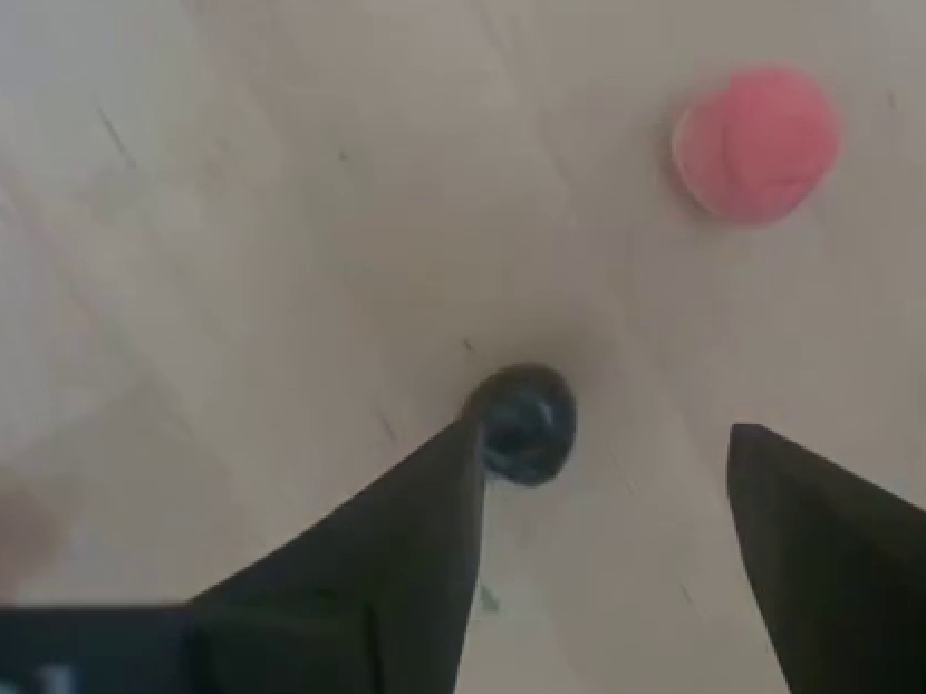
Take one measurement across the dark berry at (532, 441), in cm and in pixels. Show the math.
True size ≈ 2.5 cm
Endpoints: (505, 370), (547, 480)
Size in the image = √((547 - 505)² + (480 - 370)²) = 118 px
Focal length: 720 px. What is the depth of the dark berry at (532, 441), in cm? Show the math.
Distance = focal length · true size / size in the image = 720 · 2.5 / 118 = 15.3 cm
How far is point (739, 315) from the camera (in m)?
0.163
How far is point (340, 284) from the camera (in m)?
0.150
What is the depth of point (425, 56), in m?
0.144
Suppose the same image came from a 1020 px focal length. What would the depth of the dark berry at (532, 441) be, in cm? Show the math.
Distance = focal length · true size / size in the image = 1020 · 2.5 / 118 = 21.6 cm
